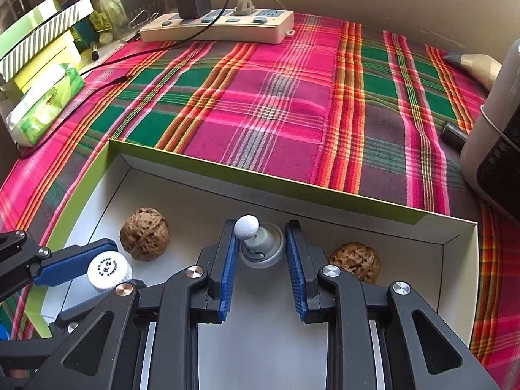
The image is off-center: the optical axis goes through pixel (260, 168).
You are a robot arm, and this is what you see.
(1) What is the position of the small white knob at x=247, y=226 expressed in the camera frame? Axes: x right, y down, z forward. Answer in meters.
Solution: [-0.005, 0.026, 0.102]
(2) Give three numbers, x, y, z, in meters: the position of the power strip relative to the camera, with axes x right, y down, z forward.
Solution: [0.009, -0.176, 0.250]
